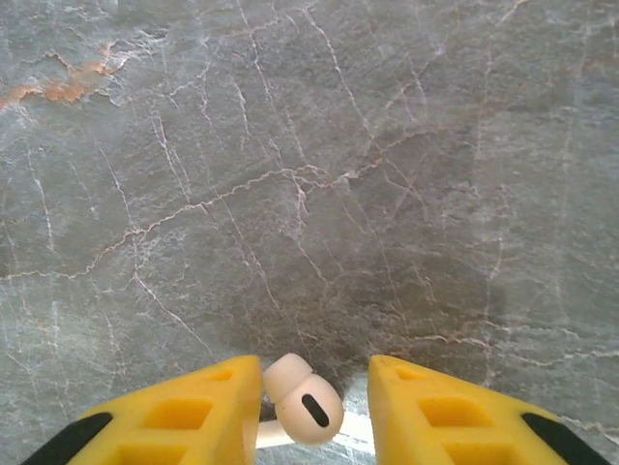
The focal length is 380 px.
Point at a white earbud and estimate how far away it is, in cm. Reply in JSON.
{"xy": [304, 409], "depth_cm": 8.7}
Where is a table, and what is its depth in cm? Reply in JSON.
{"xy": [289, 146], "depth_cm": 9.3}
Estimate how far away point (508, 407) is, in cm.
6.5
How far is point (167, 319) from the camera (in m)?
0.11
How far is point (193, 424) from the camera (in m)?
0.07
